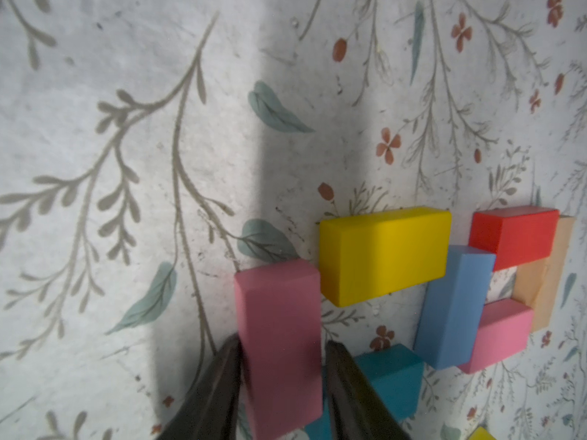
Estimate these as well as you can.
In camera coordinates, the tan block at (x=550, y=274) has a depth of 17.0 cm.
The depth of point (x=382, y=406) is 6.5 cm.
The distance between the lens and point (x=487, y=71) is 12.8 cm.
In the real scene, point (x=382, y=406) and the tan block at (x=550, y=274) are separated by 18.2 cm, point to point.
By my estimate, point (x=536, y=97) is 15.1 cm from the camera.
